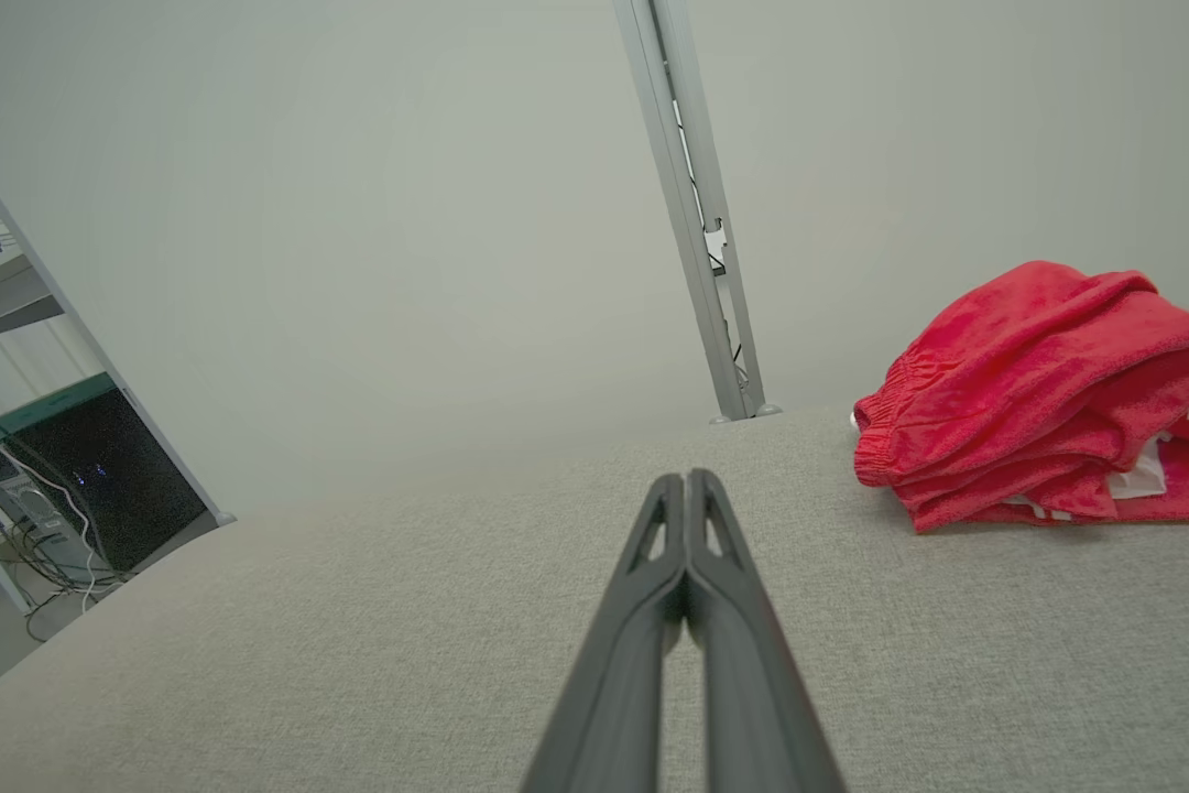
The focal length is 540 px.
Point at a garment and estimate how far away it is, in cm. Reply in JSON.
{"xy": [1058, 413], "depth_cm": 23.1}
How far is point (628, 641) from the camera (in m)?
0.067
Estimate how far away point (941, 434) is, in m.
0.256
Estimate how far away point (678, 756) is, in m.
0.207
